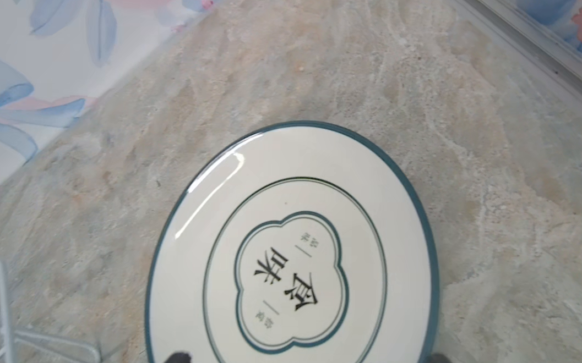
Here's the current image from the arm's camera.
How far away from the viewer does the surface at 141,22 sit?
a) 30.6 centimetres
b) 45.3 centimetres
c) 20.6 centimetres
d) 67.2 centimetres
b)
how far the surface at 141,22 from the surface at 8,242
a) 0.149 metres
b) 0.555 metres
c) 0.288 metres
c)
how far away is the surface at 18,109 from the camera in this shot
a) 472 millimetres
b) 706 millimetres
a)
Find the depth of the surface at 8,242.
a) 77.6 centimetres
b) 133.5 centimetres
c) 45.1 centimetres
c)
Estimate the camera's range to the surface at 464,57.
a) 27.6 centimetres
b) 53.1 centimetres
a)
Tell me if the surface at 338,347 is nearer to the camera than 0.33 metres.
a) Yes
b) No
a)
